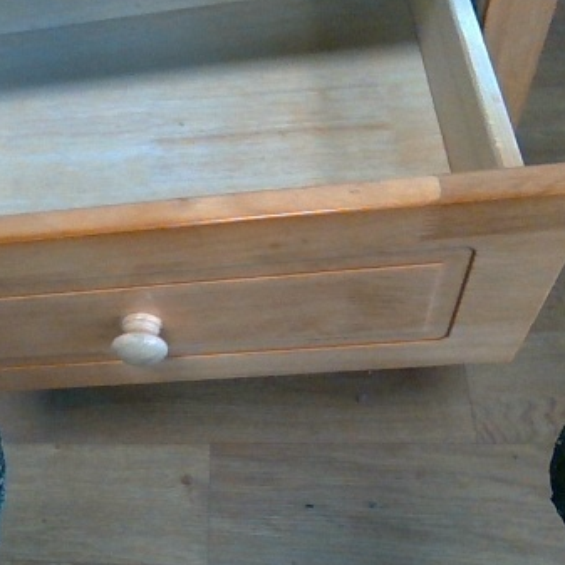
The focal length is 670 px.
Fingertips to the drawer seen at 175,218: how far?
15.4 centimetres
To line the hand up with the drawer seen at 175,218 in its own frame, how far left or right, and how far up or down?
2.1 centimetres left; 3.0 centimetres down
